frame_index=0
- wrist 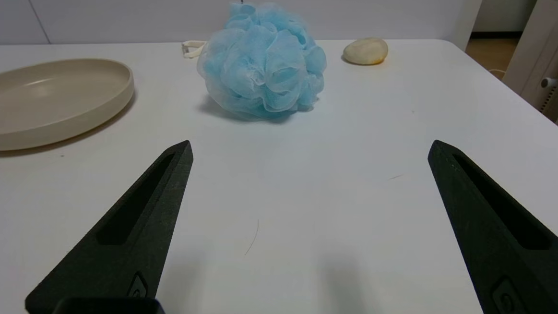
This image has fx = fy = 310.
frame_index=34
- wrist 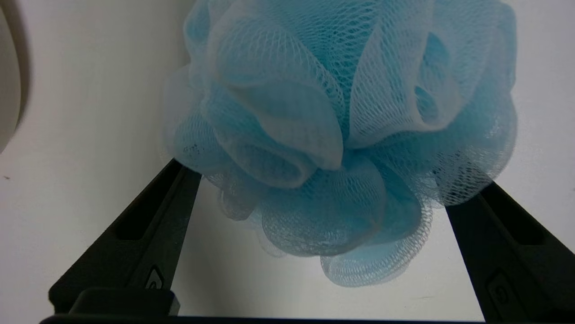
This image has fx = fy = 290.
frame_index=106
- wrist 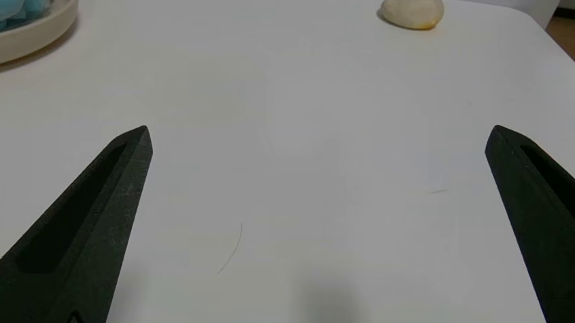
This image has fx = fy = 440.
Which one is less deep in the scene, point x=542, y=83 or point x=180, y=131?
point x=180, y=131
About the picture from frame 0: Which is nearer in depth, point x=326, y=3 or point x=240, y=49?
point x=240, y=49
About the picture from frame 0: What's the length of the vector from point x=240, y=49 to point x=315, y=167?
approx. 143 mm
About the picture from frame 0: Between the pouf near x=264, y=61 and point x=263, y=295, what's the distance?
approx. 221 mm
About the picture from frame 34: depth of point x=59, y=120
approx. 191 mm
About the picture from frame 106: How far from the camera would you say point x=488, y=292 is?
approx. 237 mm
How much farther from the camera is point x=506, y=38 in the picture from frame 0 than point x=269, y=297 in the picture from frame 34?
2295 mm
